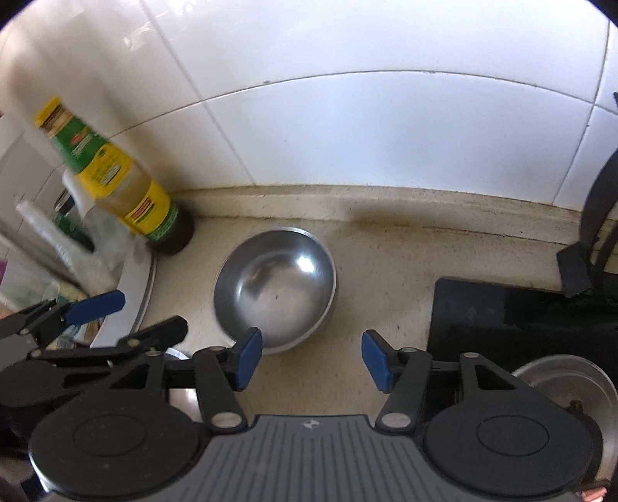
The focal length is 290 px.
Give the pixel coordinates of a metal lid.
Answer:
[568,386]

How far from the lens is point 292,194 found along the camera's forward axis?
29.7cm

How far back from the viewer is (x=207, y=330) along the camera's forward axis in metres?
0.298

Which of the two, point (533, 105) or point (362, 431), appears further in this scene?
point (533, 105)

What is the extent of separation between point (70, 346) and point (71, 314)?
0.218 metres

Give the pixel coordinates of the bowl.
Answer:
(274, 290)

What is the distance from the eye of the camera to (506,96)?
139 millimetres

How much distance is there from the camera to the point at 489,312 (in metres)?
0.219

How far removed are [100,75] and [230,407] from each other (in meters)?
0.330

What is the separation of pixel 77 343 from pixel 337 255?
0.363 metres

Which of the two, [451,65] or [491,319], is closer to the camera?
[451,65]

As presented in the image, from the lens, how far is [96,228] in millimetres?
315

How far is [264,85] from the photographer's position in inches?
7.64

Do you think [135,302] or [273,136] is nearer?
[273,136]

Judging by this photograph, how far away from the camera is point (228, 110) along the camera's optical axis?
0.223 metres

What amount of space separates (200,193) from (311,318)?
0.222 metres

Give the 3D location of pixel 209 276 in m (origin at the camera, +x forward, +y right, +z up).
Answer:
(0.331, -0.121, -0.010)

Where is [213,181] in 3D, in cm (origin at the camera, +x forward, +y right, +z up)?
(33.0, -12.0, 10.6)

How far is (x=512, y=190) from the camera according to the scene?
212 millimetres
